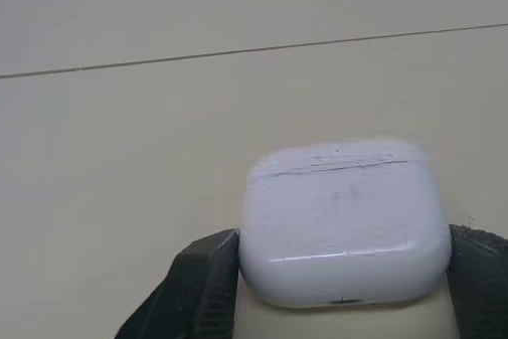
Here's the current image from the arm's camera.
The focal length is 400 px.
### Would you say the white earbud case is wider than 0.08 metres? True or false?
False.

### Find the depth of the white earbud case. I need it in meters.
0.090 metres.

